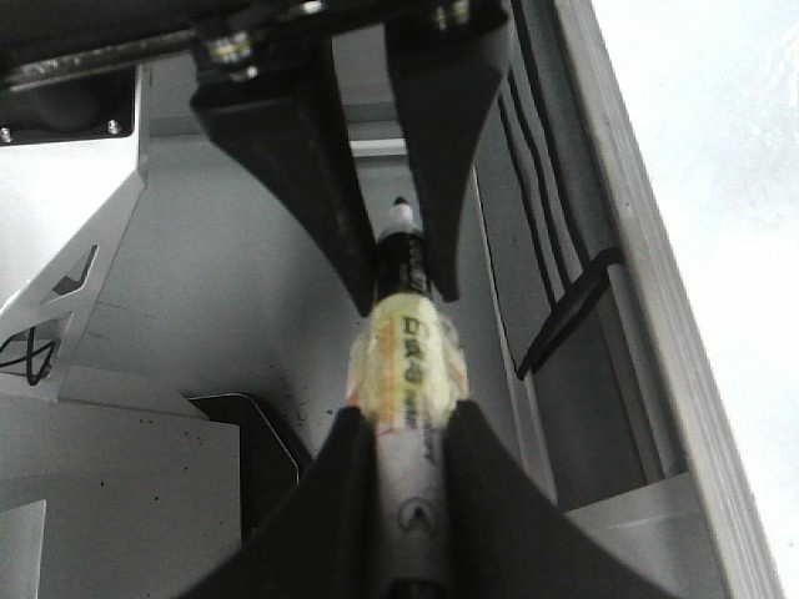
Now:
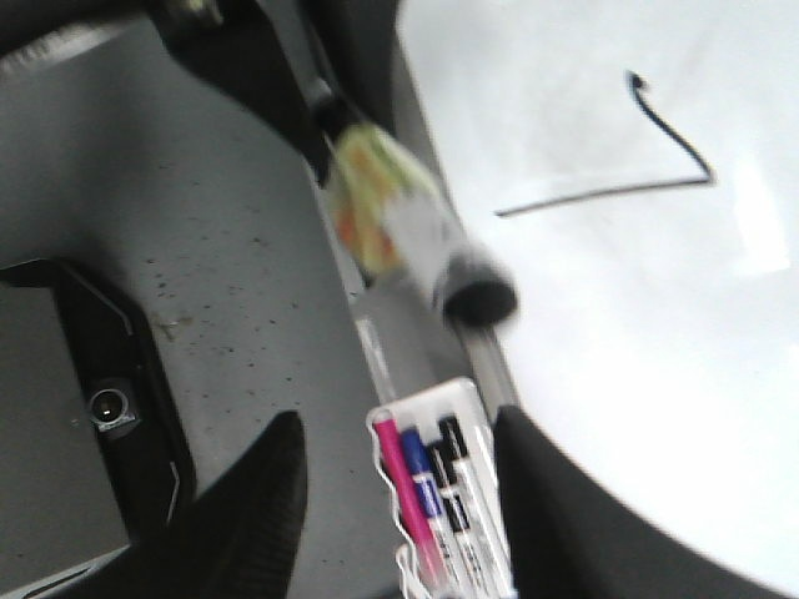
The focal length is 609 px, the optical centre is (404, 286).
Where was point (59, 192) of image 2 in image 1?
[266, 333]
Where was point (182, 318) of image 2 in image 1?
hidden
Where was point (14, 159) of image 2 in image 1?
[238, 298]
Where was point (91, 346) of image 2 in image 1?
[259, 492]
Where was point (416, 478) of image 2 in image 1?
out of view
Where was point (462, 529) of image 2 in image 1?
out of view
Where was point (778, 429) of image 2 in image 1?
out of view
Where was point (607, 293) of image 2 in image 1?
out of view
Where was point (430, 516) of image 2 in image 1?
out of view
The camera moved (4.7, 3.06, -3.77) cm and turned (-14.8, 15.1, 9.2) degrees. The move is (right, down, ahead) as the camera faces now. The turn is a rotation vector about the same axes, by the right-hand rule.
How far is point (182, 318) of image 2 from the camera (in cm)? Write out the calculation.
Match in image 1: hidden, so can't triangulate
Depth ≈ 107.0 cm
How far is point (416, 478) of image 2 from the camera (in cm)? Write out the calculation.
Match in image 1: out of view, so can't triangulate
Depth ≈ 43.6 cm
